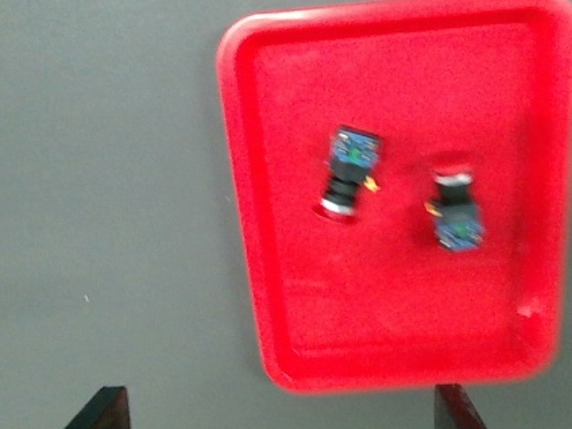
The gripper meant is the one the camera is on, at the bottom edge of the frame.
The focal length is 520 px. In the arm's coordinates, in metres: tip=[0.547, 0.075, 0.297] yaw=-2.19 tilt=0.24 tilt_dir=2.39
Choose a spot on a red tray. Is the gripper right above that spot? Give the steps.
Red tray: pixel (462, 80)
Where the gripper would land: (315, 184)
Gap right in the image: about 0.118 m
Gap up in the image: about 0.083 m
Image right, in the arm's axes = (cos(yaw), sin(yaw)) = (cos(-2.19), sin(-2.19)) = (-0.580, -0.814)
Image up, in the arm's axes = (-sin(yaw), cos(yaw)) = (0.814, -0.580)
Move = gap right * image right + gap up * image up = 0.118 * (-0.580, -0.814) + 0.083 * (0.814, -0.580) = (-0.001, -0.144) m
Target = tip + move = (0.547, 0.075) + (-0.001, -0.144) = (0.546, -0.069) m
Distance to move = sqrt((-0.001)^2 + (-0.144)^2) = 0.144 m
Lined up (within 0.02 m)? 0.144 >= 0.02, so no
